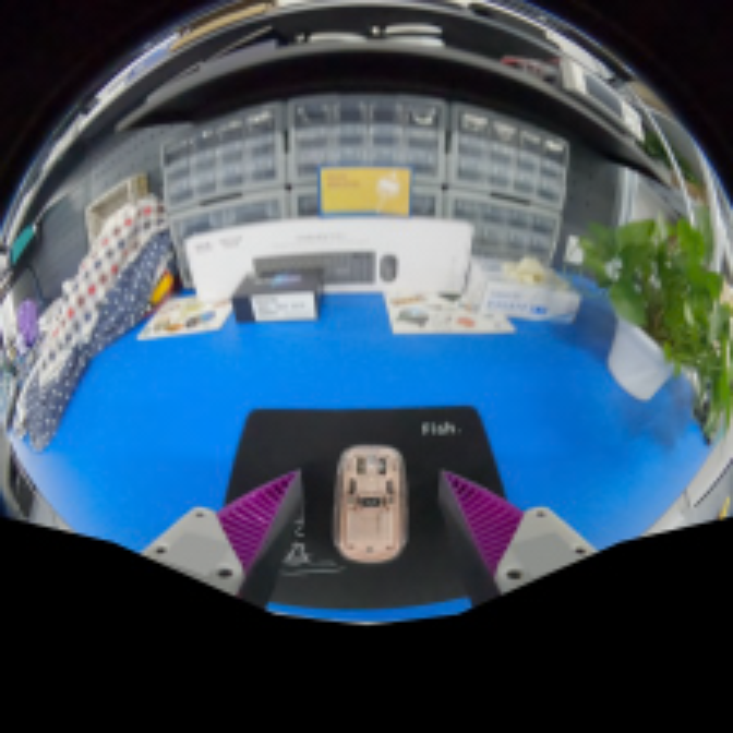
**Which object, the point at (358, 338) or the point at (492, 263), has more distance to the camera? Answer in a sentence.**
The point at (492, 263) is further away.

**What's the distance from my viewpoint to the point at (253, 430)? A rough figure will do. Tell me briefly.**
Estimated at 29 cm.

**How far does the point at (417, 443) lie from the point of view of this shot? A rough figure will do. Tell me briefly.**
Around 28 cm.

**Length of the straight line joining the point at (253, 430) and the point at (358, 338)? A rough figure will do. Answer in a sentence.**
I'd say 20 cm.

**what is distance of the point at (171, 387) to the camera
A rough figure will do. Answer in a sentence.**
I'd estimate 34 cm.

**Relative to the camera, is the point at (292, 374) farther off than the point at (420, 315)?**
Nope

